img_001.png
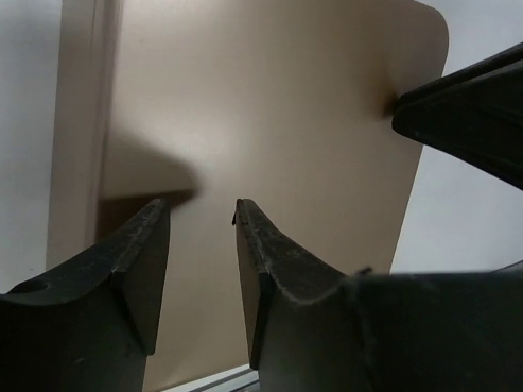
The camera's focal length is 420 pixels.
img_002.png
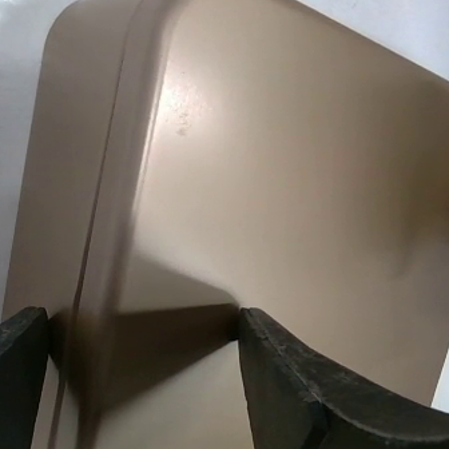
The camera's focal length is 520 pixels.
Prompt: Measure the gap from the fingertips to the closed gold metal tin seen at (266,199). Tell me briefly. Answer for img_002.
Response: About 48 millimeters.

